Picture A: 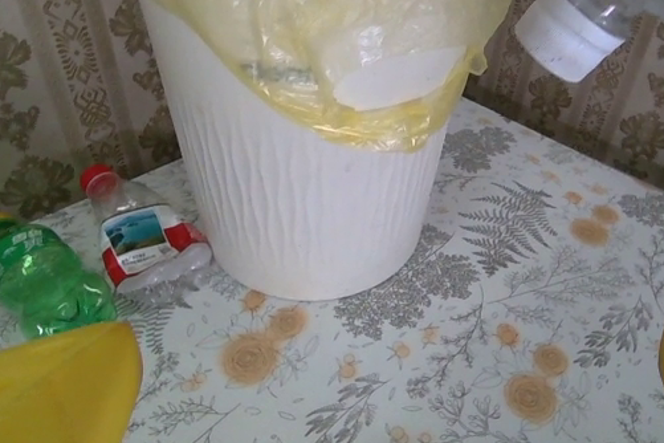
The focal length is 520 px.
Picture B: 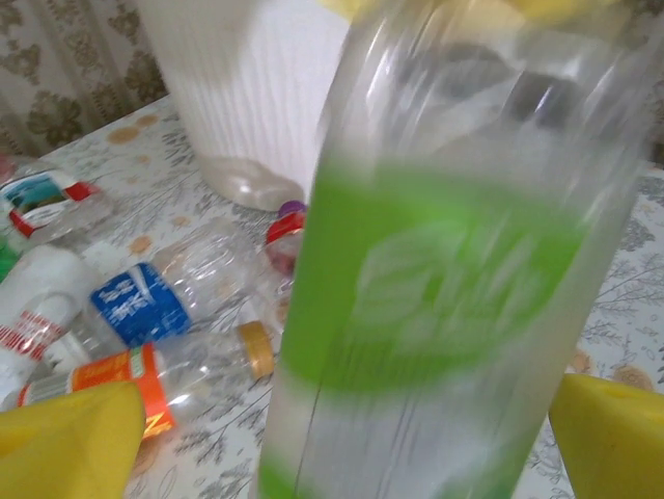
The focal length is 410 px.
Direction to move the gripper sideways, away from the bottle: right.
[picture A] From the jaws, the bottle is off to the left as seen in the photo.
